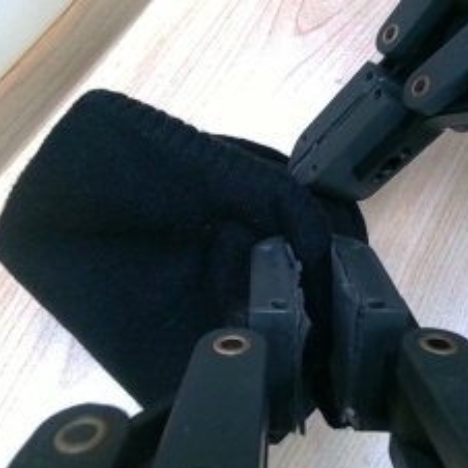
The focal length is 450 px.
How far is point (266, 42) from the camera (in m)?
0.176
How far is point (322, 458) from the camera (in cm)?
13.8
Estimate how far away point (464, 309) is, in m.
0.151
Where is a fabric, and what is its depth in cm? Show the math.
Location: (148, 199)
Edges: (126, 387), (216, 138)
Apparent size = √((216 − 126)² + (387 − 138)²) = 265 px
Physical size ≈ 5.8 cm
Depth = focal length × physical size ÷ apparent size = 450 × 5.8 ÷ 265 = 9.8 cm
